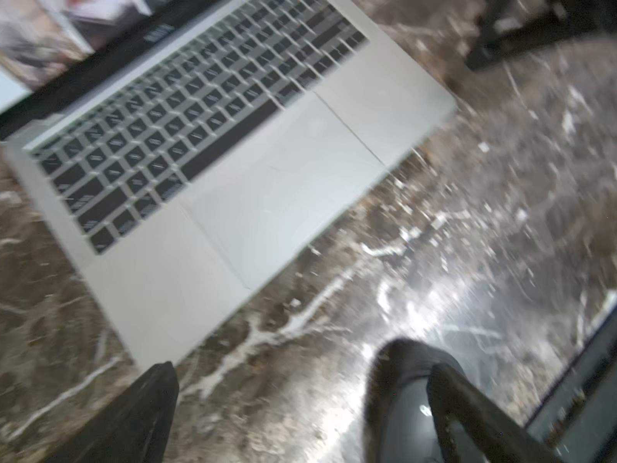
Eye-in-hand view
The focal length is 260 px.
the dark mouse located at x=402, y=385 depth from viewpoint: 15.8 cm
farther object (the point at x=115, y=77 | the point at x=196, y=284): the point at x=115, y=77
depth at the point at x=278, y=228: 19.3 cm
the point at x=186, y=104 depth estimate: 21.0 cm
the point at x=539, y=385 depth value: 18.7 cm
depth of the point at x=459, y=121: 22.7 cm
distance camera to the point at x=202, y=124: 20.7 cm
